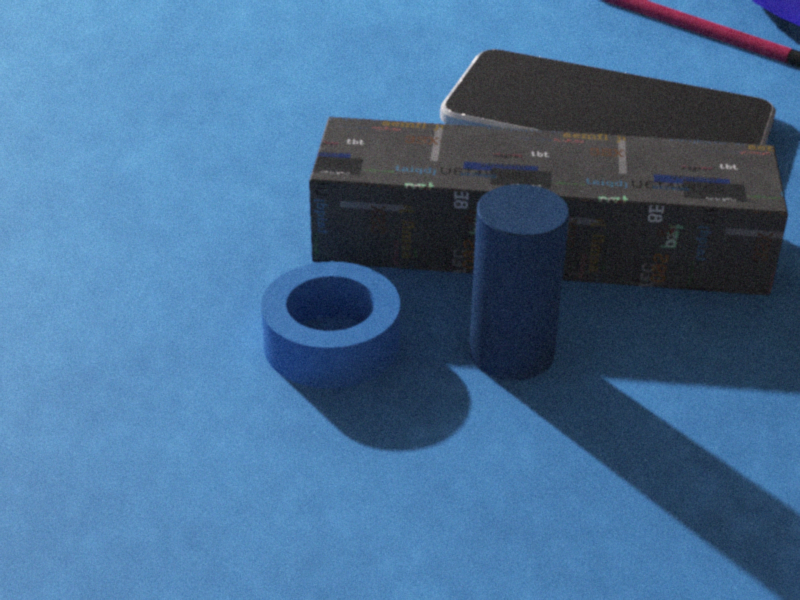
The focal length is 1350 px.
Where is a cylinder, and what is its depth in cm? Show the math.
Position in the image: (517, 280)
Endpoints: (511, 379), (525, 185)
Apparent span = sqrt((525 - 511)**2 + (379 - 185)**2) = 195 px
Actual span ~ 6.9 cm
Depth = focal length * actual span / apparent span = 1350 * 6.9 / 195 = 47.8 cm
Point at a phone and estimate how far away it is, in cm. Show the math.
Position in the image: (599, 102)
Endpoints: (455, 85), (773, 106)
Apparent span = sqrt((773 - 455)**2 + (106 - 85)**2) = 319 px
Actual span ~ 14.7 cm
Depth = focal length * actual span / apparent span = 1350 * 14.7 / 319 = 62.2 cm
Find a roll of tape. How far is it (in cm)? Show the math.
Position in the image: (331, 349)
Endpoints: (262, 325), (399, 325)
Apparent span = 399 - 262 = 137 px
Actual span ~ 4.8 cm
Depth = focal length * actual span / apparent span = 1350 * 4.8 / 137 = 47.3 cm
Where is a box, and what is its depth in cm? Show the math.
Position in the image: (604, 183)
Endpoints: (309, 186), (786, 221)
Apparent span = sqrt((786 - 309)**2 + (221 - 186)**2) = 478 px
Actual span ~ 17.9 cm
Depth = focal length * actual span / apparent span = 1350 * 17.9 / 478 = 50.6 cm
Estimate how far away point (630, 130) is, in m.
0.603
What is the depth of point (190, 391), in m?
0.475
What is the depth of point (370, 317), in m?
0.478
